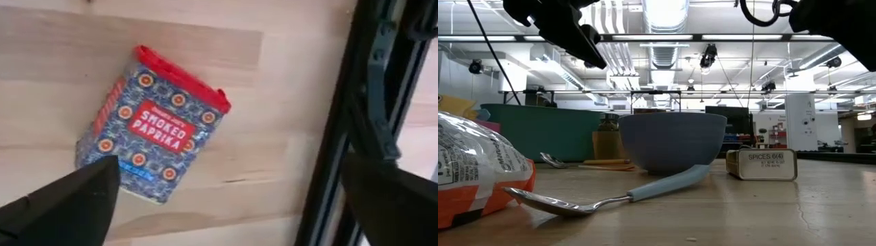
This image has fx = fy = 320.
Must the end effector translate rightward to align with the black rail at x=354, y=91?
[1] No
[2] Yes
2
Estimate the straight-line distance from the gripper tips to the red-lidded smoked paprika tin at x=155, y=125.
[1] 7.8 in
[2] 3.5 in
2
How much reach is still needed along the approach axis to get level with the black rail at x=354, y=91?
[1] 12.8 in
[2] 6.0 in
2
